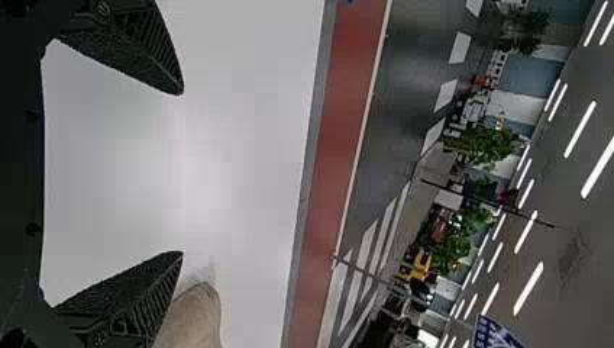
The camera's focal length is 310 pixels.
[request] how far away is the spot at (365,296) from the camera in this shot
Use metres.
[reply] 6.7 m
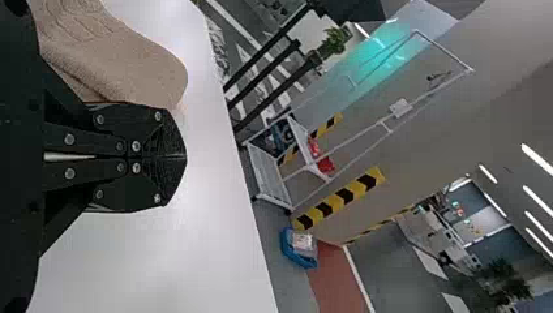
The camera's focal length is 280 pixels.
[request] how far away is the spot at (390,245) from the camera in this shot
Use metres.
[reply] 4.5 m
